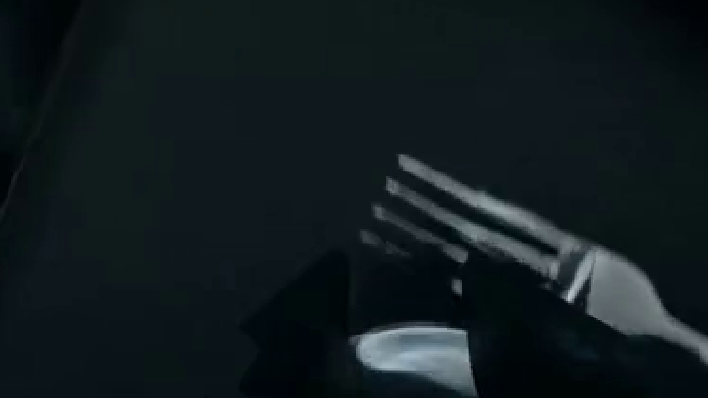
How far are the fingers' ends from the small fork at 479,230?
Right now, the small fork at 479,230 is 1.8 cm from the gripper tips.
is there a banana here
No.
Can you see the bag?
No.
